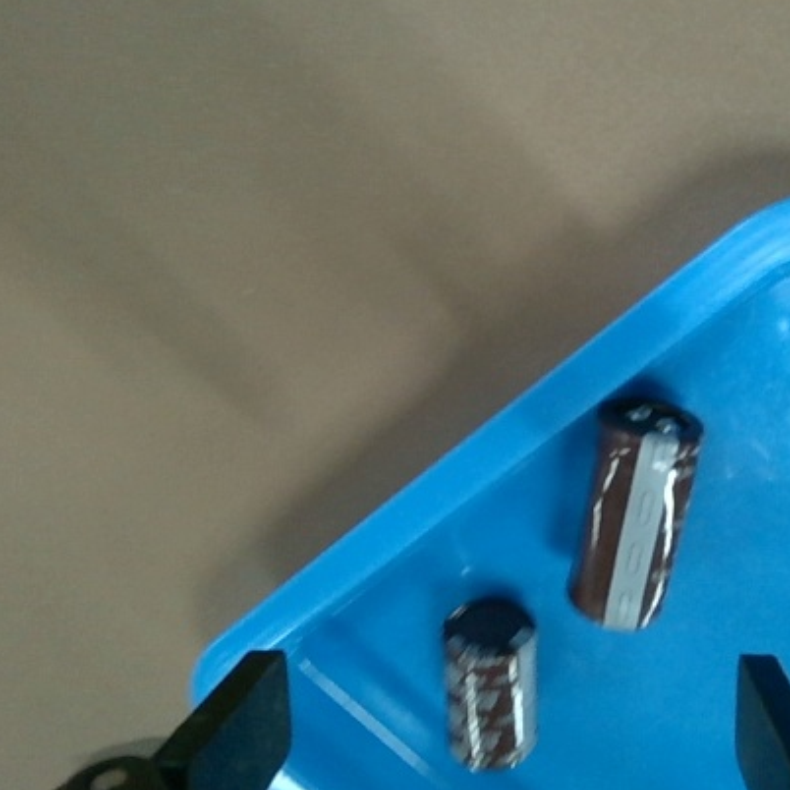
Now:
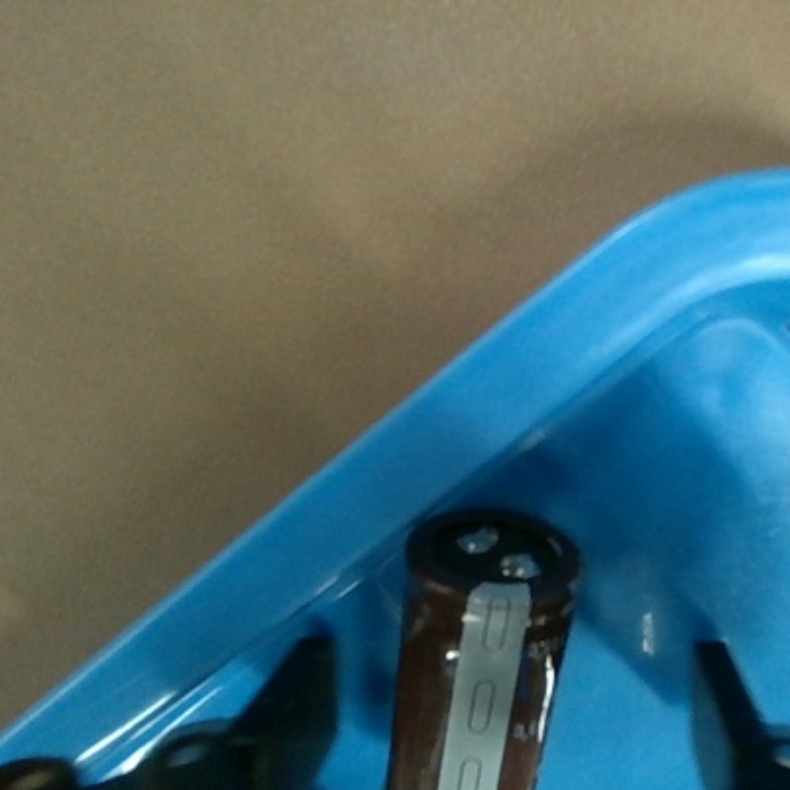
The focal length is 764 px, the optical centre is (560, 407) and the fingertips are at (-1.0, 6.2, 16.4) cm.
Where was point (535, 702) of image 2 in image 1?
[676, 509]
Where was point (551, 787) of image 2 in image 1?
[674, 583]
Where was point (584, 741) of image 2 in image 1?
[694, 557]
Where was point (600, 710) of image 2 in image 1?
[706, 534]
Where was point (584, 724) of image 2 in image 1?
[695, 544]
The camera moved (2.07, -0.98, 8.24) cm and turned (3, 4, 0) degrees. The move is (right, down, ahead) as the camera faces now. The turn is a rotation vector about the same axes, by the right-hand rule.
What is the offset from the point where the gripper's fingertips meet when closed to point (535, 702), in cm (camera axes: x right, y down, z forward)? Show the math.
Same point in image 1: (676, 509)
Lens distortion: small
With the camera's turn undone = (676, 509) rotated by (-3, -4, 0) degrees = (623, 549)
Parallax in y = 549 − 702 = -153 px
Pixels from centre = 549 − 407 = 142 px
Depth = (focal length × move down − pixels from centre × move ahead) ÷ parallax = (764 × (-0.98) − 142 × 8.24) ÷ (-153) = (-748.72 − 1170.08) ÷ (-153) = -1918.8 ÷ (-153) = 12.5 cm
Right of the camera = (x − centre x) × depth ÷ focal length = (535 − 560) × 12.5 ÷ 764 = -0.4 cm
Down from the camera = (y − centre y) × depth ÷ focal length = (702 − 407) × 12.5 ÷ 764 = 4.8 cm
From the fingertips = (right, down, depth) − fingertips = (-0.4, 4.8, 12.5) − (-1.0, 6.2, 16.4) = (0.6, -1.4, -3.9) cm
Would closing now pinch that exact spot? maybe
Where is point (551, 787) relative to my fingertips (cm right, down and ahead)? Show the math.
Same point in image 1: (674, 583)
Lens distortion: small
With the camera's turn undone = (674, 583) rotated by (-3, -4, 0) degrees = (621, 624)
Parallax in y = 624 − 787 = -163 px
Pixels from centre = 624 − 407 = 217 px
Depth = (focal length × move down − pixels from centre × move ahead) ÷ parallax = (764 × (-0.98) − 217 × 8.24) ÷ (-163) = (-748.72 − 1788.08) ÷ (-163) = -2536.8 ÷ (-163) = 15.6 cm
Right of the camera = (x − centre x) × depth ÷ focal length = (551 − 560) × 15.6 ÷ 764 = -0.2 cm
Down from the camera = (y − centre y) × depth ÷ focal length = (787 − 407) × 15.6 ÷ 764 = 7.8 cm
From the fingertips = (right, down, depth) − fingertips = (-0.2, 7.8, 15.6) − (-1.0, 6.2, 16.4) = (0.8, 1.6, -0.8) cm
Would closing now pinch that exact spot? maybe
